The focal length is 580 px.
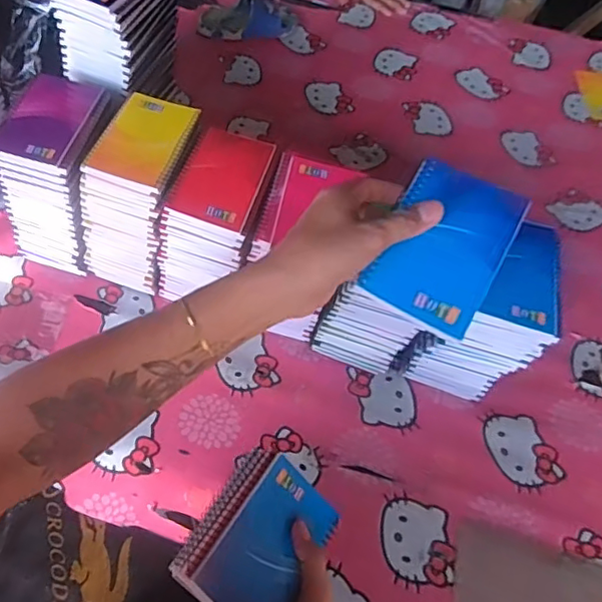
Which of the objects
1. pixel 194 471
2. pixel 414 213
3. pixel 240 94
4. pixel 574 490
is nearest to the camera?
pixel 414 213

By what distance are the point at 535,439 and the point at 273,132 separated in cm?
55.8

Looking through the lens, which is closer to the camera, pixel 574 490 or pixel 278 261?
pixel 278 261

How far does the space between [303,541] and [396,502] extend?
179mm

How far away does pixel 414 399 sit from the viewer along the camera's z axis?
0.716 m

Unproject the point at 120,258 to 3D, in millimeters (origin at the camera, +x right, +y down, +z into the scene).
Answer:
(-219, -50, 658)

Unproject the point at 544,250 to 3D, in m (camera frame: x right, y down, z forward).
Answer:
(0.227, -0.049, 0.630)

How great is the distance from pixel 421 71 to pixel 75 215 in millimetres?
723

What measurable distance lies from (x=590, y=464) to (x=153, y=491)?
19.13 inches

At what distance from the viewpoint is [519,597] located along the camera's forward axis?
0.642 metres

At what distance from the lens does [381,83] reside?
1.044 metres

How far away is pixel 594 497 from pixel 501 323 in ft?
0.813

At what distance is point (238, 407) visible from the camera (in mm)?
657

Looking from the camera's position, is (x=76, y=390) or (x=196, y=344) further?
(x=196, y=344)

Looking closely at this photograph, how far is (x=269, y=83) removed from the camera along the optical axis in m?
0.988

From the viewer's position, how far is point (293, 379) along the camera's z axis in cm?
69.0

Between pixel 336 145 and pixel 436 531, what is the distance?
22.47 inches

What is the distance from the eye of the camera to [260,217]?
59.0 centimetres

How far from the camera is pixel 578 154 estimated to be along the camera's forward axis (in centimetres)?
105.0

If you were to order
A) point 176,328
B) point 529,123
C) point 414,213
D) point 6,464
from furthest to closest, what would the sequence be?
1. point 529,123
2. point 414,213
3. point 176,328
4. point 6,464

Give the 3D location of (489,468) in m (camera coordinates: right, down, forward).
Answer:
(0.195, 0.184, 0.694)

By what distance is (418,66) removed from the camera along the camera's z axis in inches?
43.03
